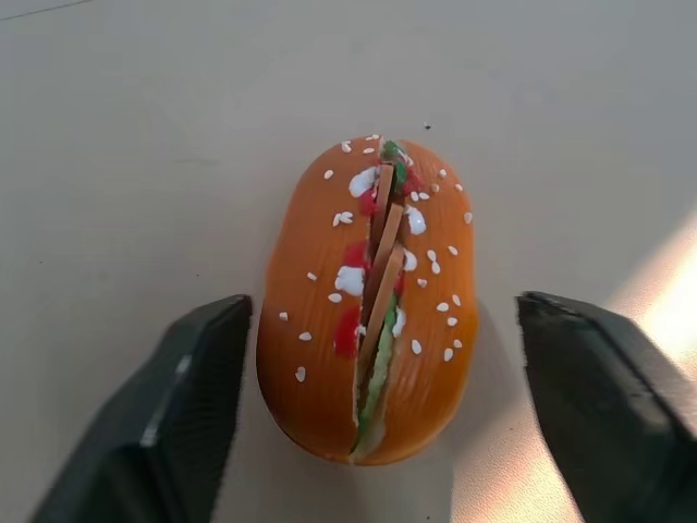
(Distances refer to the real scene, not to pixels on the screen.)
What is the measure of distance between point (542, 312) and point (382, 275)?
33mm

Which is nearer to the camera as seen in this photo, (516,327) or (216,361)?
(216,361)

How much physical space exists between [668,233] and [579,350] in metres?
0.087

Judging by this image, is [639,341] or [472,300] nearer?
[639,341]

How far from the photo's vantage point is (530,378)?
92 millimetres

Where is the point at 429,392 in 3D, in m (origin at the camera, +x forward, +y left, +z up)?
(0.083, -0.017, -0.026)

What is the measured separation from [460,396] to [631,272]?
0.248ft

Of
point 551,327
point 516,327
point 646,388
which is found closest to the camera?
point 646,388

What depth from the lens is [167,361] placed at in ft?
0.220

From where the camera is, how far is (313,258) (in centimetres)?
8.9

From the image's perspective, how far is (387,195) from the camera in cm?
9.5

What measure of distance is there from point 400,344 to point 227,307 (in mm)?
35

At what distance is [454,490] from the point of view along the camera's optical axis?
9.5cm

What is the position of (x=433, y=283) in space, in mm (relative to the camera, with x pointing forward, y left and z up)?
(88, -19, -5)

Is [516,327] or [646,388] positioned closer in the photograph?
[646,388]

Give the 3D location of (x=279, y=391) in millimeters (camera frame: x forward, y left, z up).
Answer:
(84, 12, -26)

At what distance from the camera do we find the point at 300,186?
109 millimetres

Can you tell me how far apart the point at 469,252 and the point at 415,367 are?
0.110ft

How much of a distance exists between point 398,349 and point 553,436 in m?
0.036

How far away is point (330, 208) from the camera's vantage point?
3.75 inches

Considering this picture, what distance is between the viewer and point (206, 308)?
0.281 ft

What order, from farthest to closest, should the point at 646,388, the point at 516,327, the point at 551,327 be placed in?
the point at 516,327 > the point at 551,327 > the point at 646,388

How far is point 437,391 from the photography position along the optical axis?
0.276 ft
